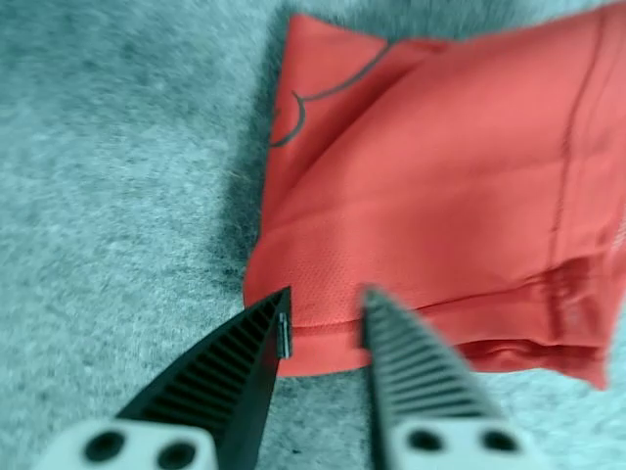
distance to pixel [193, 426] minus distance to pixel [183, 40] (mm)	-108
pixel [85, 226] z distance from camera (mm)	197
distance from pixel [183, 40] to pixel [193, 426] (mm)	162
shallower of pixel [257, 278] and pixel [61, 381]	pixel [257, 278]
